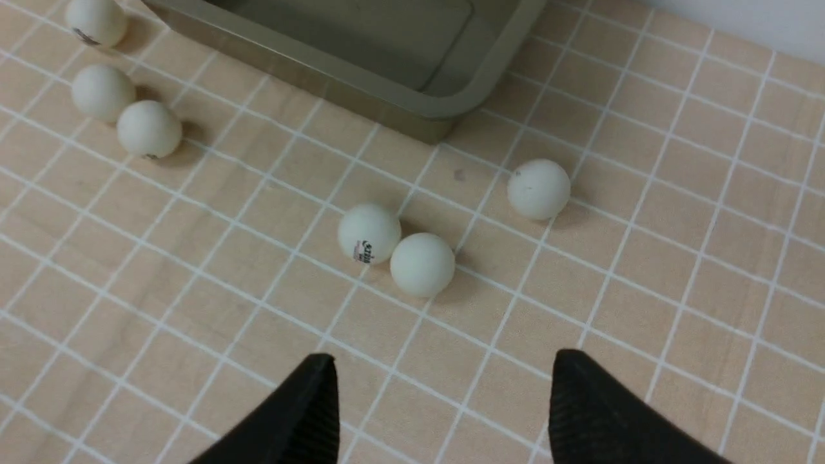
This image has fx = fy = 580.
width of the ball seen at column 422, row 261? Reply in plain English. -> Close to 3.9 centimeters.
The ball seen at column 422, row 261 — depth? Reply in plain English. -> 34.5 centimeters or so.
